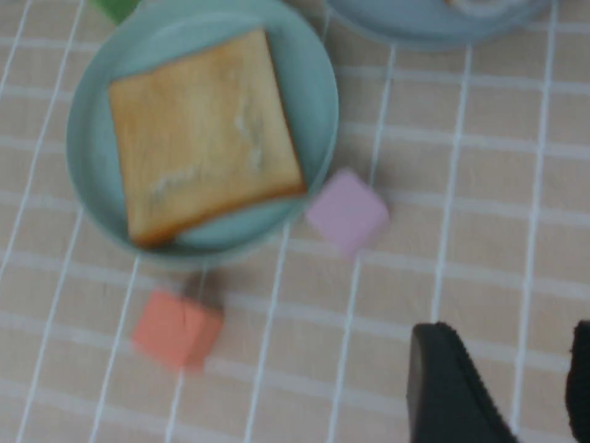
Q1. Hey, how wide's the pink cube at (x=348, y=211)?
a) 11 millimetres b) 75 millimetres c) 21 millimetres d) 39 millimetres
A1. d

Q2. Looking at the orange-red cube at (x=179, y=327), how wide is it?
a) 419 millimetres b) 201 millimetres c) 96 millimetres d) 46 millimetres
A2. d

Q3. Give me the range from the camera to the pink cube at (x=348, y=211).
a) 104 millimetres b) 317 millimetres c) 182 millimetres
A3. b

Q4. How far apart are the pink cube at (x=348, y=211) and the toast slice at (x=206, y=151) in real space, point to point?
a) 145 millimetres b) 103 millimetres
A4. b

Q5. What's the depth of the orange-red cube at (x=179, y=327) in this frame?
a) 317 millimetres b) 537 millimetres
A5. a

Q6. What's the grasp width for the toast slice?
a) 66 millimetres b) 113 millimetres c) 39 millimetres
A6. b

